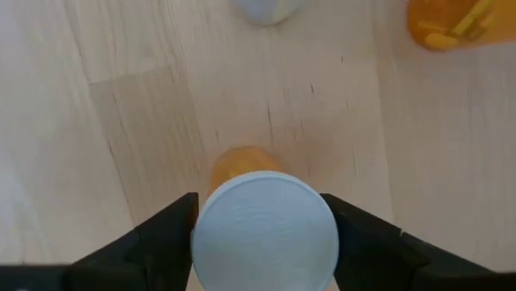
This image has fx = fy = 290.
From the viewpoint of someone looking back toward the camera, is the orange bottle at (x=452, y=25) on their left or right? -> left
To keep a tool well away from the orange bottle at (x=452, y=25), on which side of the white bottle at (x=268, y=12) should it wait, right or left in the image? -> left
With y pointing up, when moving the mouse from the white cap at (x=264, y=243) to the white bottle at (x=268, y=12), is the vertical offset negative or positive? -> positive
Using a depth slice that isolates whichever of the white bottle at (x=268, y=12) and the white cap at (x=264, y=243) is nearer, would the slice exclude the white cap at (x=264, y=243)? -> no
